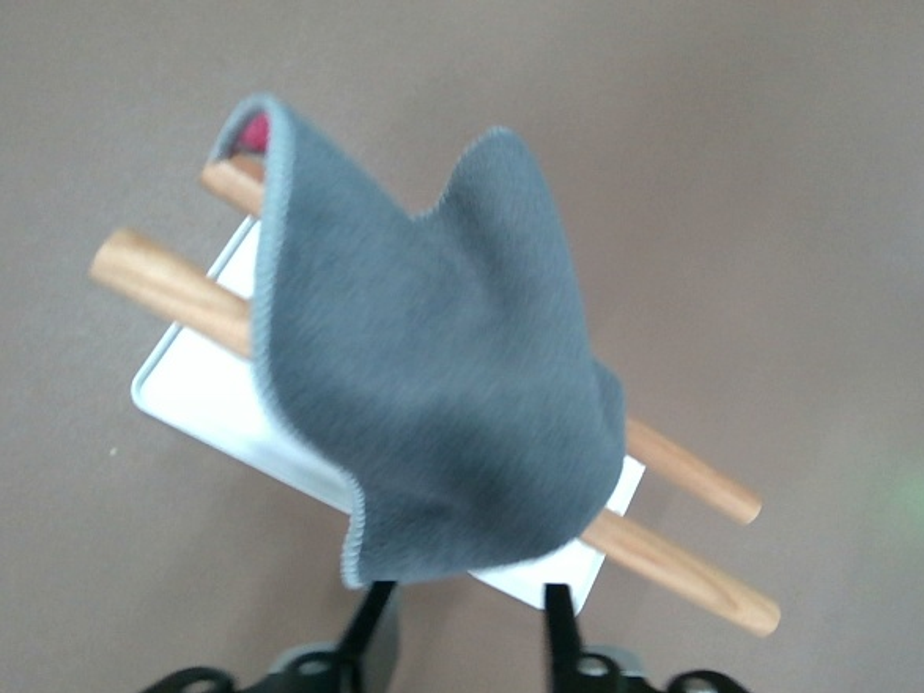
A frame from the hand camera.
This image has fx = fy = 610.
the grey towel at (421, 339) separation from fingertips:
7.8 centimeters
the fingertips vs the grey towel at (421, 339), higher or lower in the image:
lower
